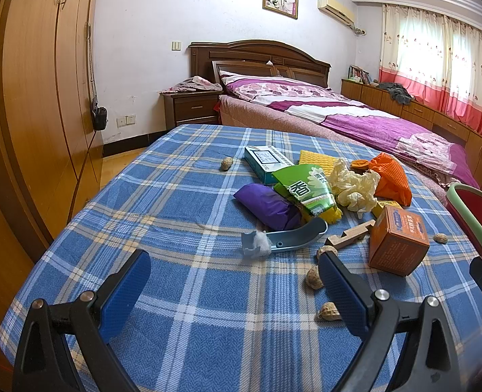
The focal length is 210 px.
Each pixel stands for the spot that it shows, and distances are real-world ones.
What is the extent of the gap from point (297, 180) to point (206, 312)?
5.49 inches

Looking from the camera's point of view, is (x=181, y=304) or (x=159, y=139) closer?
(x=181, y=304)

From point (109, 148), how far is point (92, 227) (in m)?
1.870

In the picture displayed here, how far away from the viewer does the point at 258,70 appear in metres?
1.933

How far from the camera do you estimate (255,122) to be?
1.322 m

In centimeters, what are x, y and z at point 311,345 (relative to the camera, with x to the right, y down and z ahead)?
(4.6, 9.7, 10.4)

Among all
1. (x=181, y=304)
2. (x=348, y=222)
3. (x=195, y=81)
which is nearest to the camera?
(x=181, y=304)

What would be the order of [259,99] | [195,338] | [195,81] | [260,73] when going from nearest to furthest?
[195,338] < [259,99] < [195,81] < [260,73]

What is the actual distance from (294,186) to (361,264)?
98mm

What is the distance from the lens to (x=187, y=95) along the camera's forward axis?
148.6 cm

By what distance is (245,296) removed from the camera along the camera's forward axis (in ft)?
0.449

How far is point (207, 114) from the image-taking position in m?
1.662

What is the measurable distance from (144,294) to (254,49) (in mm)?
2402

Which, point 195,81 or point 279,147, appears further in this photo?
point 195,81

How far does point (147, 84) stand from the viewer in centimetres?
154.2

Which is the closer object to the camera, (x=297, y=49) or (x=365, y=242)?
(x=365, y=242)

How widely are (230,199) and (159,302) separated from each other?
13.9 cm

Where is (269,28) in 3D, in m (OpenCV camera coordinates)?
(0.352, -1.948, 1.813)

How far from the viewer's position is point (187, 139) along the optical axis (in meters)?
0.393

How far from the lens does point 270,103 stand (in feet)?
4.365

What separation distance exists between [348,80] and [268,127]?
8.936 feet

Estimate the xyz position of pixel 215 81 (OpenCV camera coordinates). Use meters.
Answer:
(-0.234, -1.070, 1.713)

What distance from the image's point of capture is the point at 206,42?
1593mm
